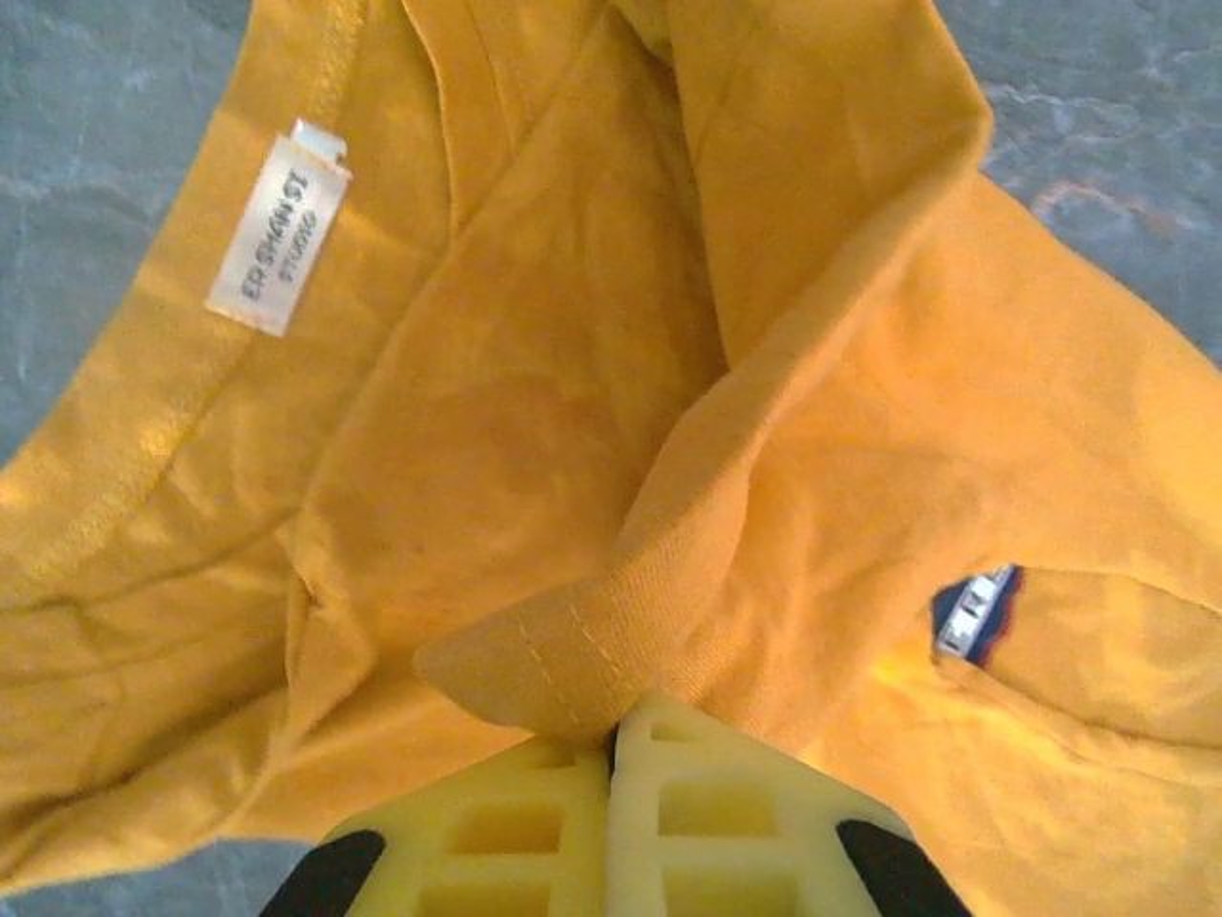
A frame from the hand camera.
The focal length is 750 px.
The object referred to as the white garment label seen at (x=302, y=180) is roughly 4.6 cm long.
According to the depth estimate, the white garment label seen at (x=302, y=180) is 16.6 cm from the camera.
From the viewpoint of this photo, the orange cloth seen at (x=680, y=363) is 21.1 cm away.
